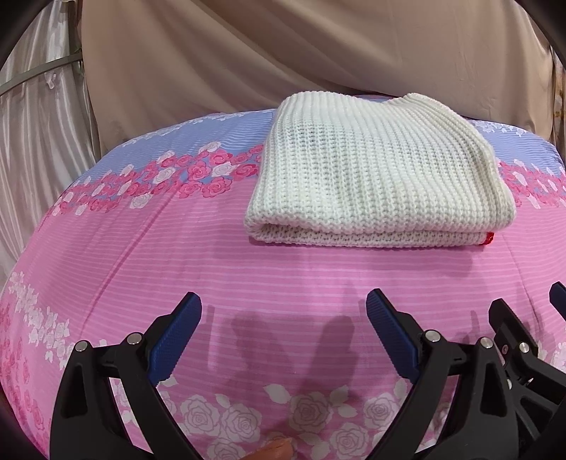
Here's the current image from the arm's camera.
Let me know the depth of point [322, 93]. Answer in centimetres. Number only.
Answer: 21.6
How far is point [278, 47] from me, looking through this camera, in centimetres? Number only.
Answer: 35.5
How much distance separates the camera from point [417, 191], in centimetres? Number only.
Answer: 12.7
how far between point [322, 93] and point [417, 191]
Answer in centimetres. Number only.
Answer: 16.9
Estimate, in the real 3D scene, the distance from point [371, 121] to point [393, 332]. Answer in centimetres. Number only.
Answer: 17.7
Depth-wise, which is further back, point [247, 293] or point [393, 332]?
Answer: point [247, 293]
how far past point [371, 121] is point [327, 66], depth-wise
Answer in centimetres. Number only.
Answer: 20.5
